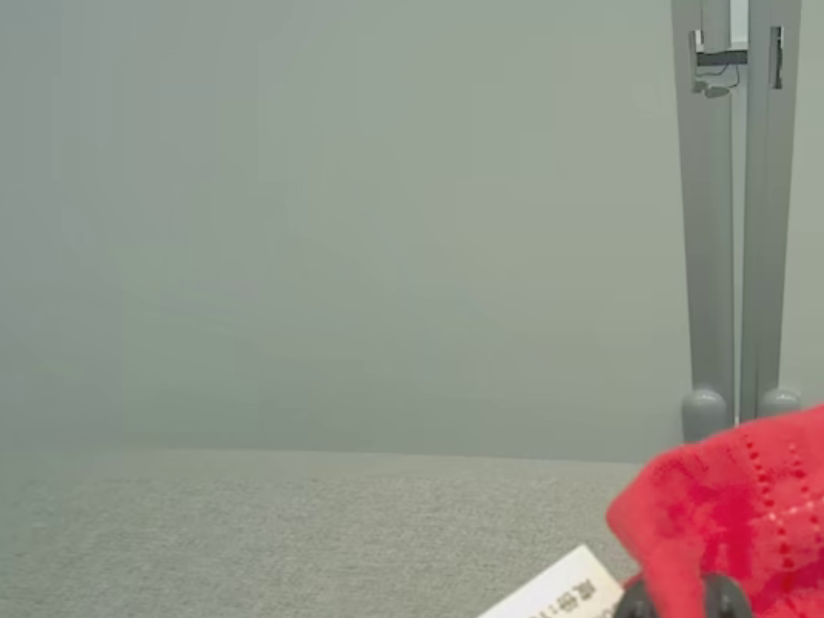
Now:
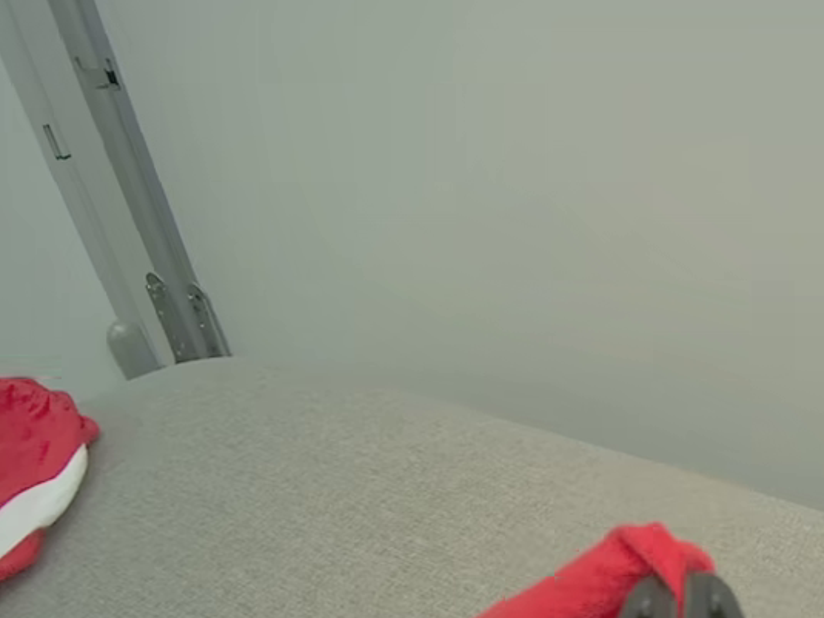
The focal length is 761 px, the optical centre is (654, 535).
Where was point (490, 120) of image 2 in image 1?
[93, 109]
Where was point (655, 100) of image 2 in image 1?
[269, 43]
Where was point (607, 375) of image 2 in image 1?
[332, 370]
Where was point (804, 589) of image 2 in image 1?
[522, 554]
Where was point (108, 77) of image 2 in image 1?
out of view
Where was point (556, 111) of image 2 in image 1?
[164, 80]
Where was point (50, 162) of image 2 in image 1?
out of view
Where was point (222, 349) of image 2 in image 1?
out of view
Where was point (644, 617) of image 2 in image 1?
on the gripper
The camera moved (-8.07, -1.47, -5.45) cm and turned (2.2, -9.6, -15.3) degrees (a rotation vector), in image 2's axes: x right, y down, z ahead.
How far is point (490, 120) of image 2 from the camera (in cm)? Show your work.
In image 1: (93, 109)
Lens distortion: too large to triangulate
Depth by eye ≈ 67.9 cm
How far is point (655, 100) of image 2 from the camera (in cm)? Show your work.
In image 1: (269, 43)
Lens distortion: too large to triangulate
Depth by eye ≈ 60.7 cm
